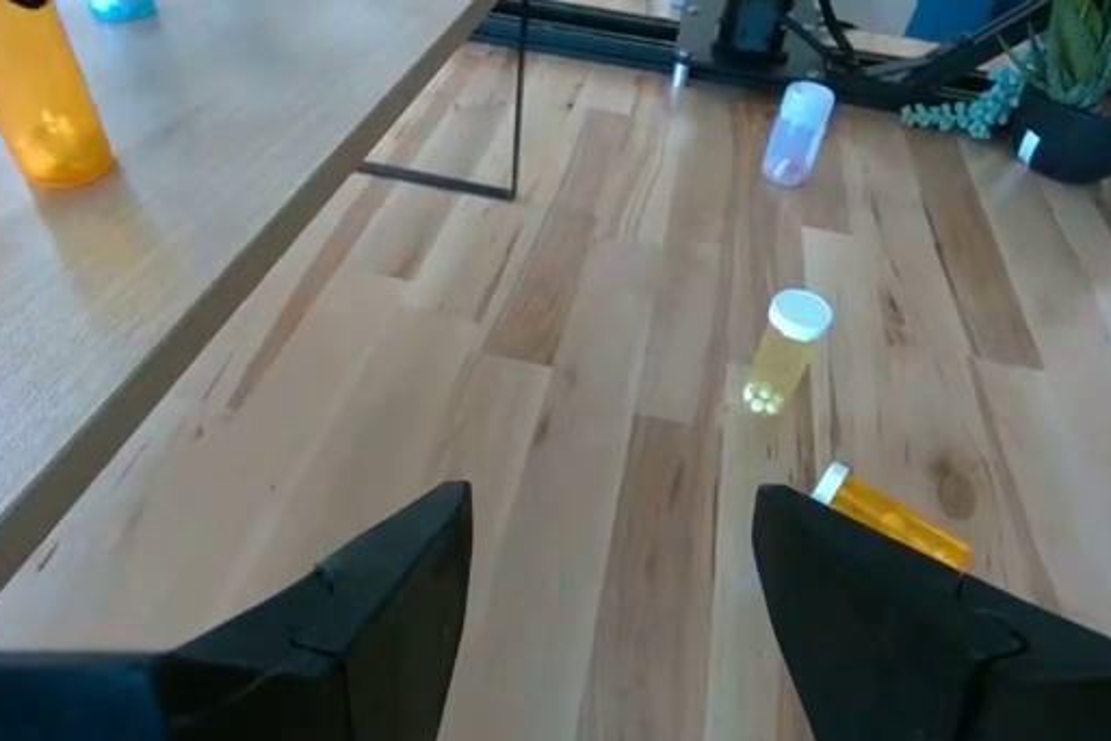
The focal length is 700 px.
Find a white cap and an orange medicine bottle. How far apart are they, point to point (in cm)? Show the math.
White cap: pixel (802, 313), depth ≈ 30.9 cm
Orange medicine bottle: pixel (858, 497), depth ≈ 29.7 cm
Gap in the image plane ≈ 8.2 cm
Depth gap = 30.9 - 29.7 = 1.2 cm
Distance = √(gap in the image plane² + depth gap²) = √(8.2² + 1.2²) = 8.3 cm
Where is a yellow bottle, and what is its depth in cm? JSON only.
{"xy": [31, 126], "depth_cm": 17.7}
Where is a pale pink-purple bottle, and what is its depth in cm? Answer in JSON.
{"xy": [806, 107], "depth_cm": 46.5}
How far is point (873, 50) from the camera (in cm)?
62.6
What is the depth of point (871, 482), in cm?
32.7
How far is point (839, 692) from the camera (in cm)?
8.1
